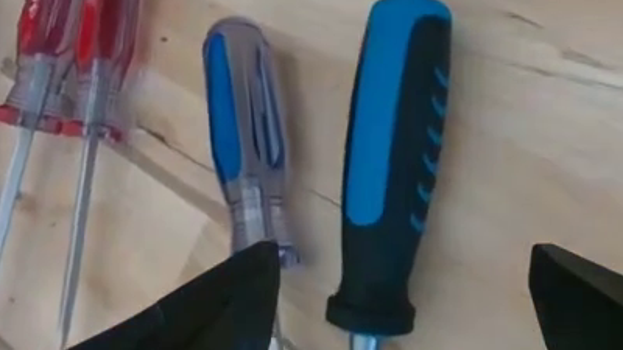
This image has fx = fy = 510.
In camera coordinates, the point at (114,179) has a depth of 0.254 m.
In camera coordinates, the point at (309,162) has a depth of 0.211 m.
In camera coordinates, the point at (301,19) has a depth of 0.219 m.
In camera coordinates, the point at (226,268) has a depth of 0.089 m.
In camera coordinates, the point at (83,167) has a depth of 0.245 m.
